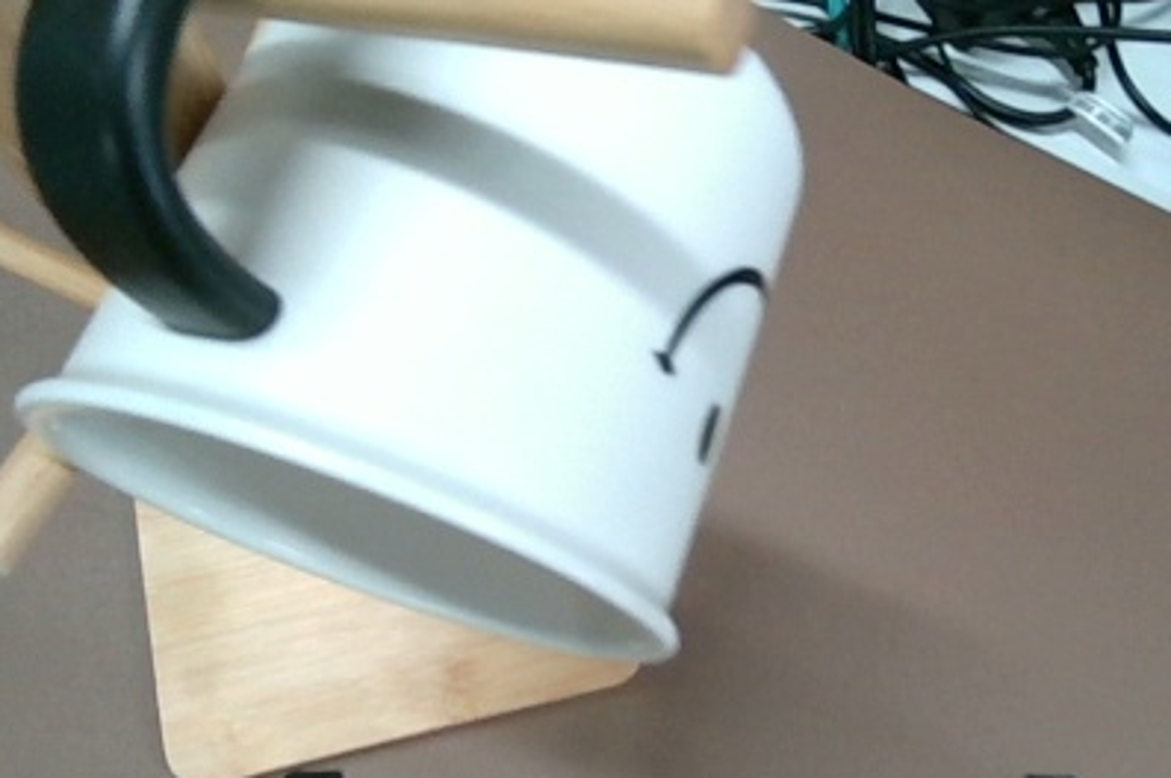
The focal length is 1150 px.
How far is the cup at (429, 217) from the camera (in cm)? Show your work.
Real span ≈ 9.6 cm
Endpoints: (22, 107), (762, 308)
Apparent span = √((762 − 22)² + (308 − 107)²) = 767 px
Depth = focal length × real span / apparent span = 1150 × 9.6 / 767 = 14.4 cm
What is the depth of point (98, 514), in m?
0.399
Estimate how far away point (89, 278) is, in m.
0.268
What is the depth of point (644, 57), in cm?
10.5
